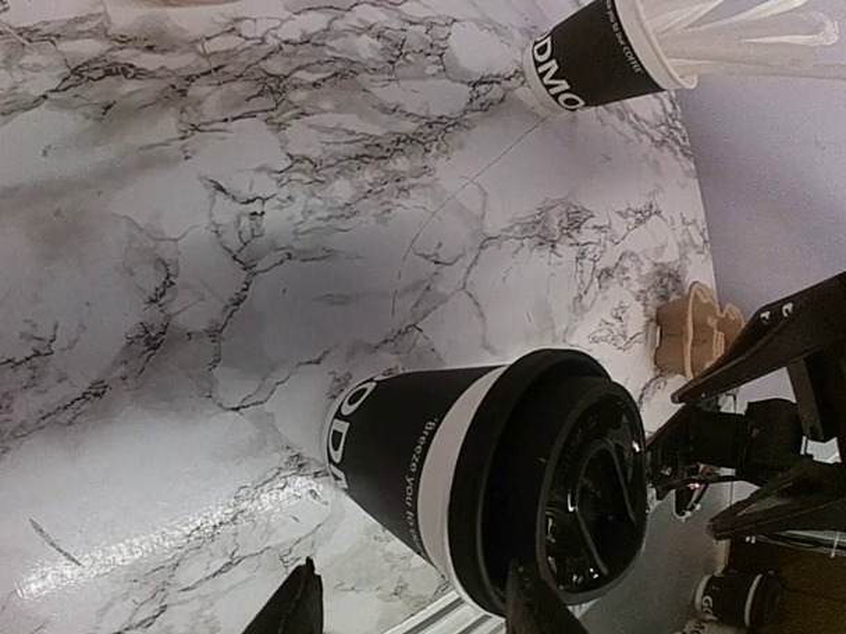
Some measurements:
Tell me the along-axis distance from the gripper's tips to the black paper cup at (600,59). About 24.0 centimetres along the axis.
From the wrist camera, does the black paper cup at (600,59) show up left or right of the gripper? For the black paper cup at (600,59), it's right.
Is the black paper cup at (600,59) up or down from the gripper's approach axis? It's up.
